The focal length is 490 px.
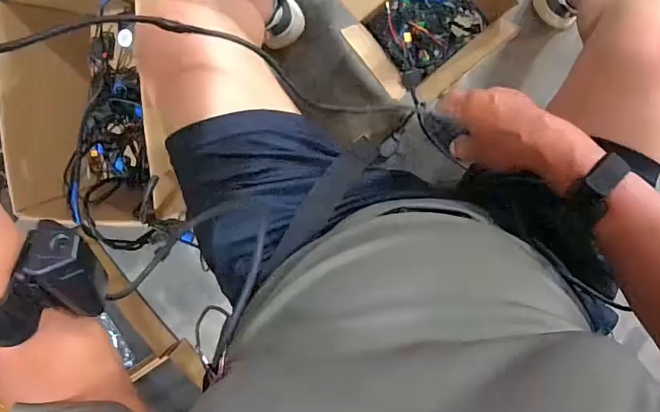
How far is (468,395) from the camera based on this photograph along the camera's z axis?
0.702 ft

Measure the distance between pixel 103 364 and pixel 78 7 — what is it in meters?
0.707

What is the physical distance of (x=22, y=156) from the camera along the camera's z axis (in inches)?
31.03

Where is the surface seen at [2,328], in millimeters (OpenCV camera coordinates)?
(-185, 78, 231)

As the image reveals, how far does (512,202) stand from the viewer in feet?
1.547

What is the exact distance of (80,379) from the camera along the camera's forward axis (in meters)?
0.282

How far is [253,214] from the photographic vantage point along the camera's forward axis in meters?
0.476

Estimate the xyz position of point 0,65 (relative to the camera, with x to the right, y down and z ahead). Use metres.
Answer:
(-0.581, -0.226, 0.698)

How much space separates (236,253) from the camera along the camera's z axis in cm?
48.6

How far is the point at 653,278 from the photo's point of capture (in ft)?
1.012

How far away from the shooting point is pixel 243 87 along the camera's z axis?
473mm

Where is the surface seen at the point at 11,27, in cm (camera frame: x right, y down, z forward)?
(-58.9, -30.6, 72.1)

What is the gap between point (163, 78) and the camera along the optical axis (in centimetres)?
44.4
